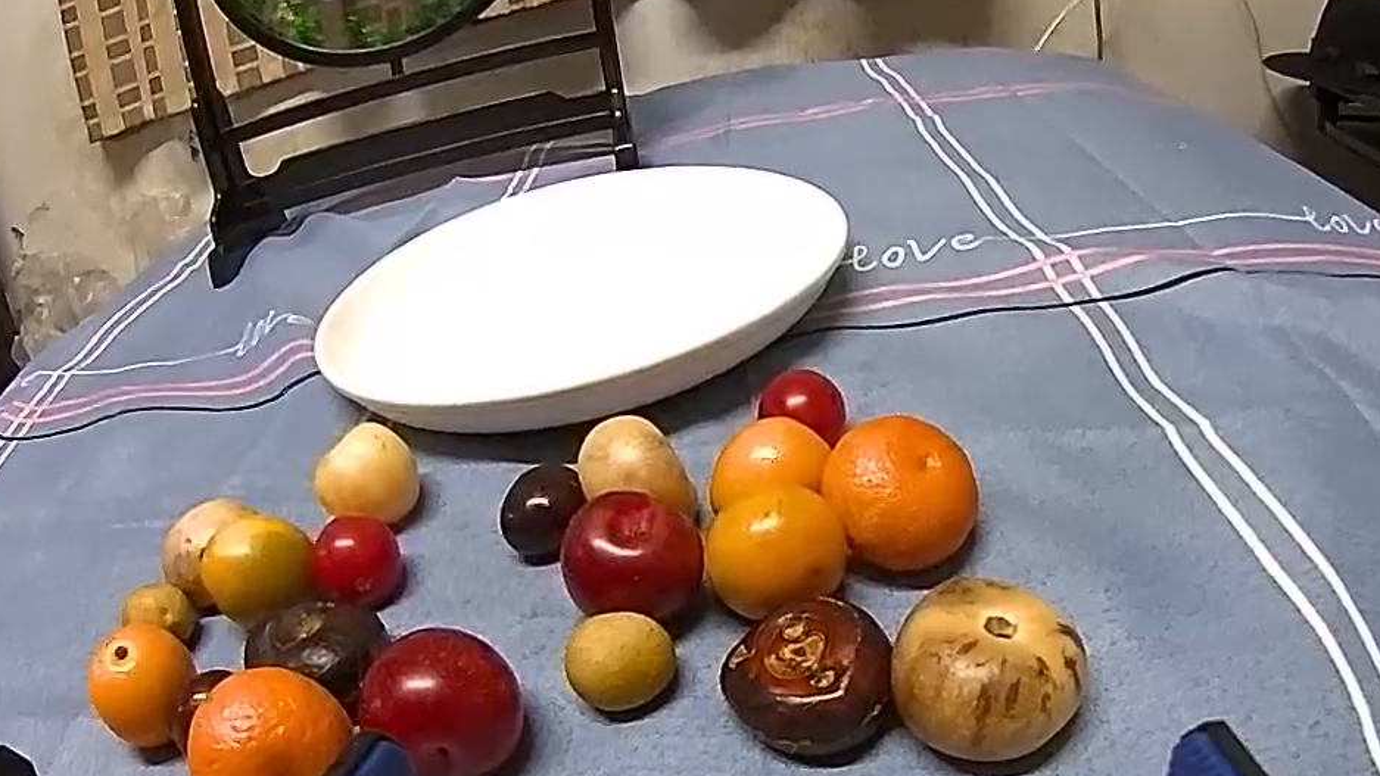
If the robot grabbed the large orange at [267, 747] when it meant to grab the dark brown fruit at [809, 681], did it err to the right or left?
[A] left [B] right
A
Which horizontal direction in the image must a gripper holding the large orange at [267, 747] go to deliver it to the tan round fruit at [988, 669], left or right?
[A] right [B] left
A
